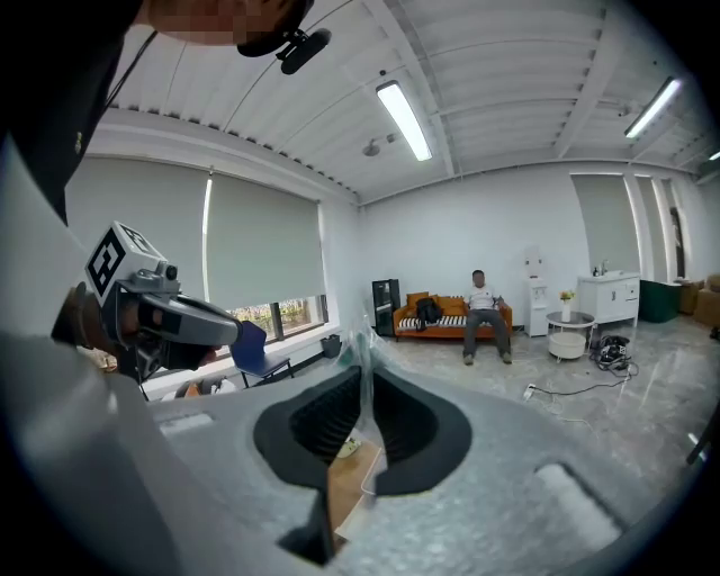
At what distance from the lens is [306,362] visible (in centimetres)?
229.2

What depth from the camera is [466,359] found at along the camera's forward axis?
1741 millimetres

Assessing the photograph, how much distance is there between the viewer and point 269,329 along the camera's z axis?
2.19 meters

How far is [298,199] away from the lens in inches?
101.54

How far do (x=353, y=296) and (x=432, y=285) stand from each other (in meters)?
1.52

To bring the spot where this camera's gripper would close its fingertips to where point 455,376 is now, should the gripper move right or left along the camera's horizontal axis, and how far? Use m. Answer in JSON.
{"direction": "right", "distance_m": 1.008}

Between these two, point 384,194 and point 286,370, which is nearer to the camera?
point 286,370

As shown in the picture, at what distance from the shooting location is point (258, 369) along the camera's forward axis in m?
1.31

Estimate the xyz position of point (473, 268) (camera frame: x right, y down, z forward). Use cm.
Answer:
(190.8, -26.5, 259.7)

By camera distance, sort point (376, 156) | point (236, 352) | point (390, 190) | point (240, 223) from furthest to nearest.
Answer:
point (390, 190)
point (376, 156)
point (240, 223)
point (236, 352)

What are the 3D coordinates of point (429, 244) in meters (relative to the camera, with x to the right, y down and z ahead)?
(1.259, -0.730, 2.995)

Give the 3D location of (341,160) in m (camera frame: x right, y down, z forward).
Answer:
(-0.315, -1.930, 2.299)

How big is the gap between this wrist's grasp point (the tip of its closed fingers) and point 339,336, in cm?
266.9

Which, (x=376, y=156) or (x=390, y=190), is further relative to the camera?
(x=390, y=190)

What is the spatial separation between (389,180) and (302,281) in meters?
2.56

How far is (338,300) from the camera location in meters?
2.96

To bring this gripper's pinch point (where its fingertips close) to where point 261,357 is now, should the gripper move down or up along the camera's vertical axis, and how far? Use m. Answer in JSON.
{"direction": "down", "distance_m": 0.739}

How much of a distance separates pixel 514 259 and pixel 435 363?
2120 mm

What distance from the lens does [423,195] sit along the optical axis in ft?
9.73

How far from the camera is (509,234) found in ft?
7.25

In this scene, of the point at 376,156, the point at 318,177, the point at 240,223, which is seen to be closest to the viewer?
the point at 240,223

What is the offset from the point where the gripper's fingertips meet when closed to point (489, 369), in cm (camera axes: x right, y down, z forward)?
(142.0, 89.3, 138.2)

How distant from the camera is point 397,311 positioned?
2812mm

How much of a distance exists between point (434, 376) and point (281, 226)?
2810 mm

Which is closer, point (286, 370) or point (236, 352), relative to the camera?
point (236, 352)

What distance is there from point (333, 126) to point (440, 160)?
1.84 m

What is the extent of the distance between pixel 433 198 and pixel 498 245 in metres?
1.45
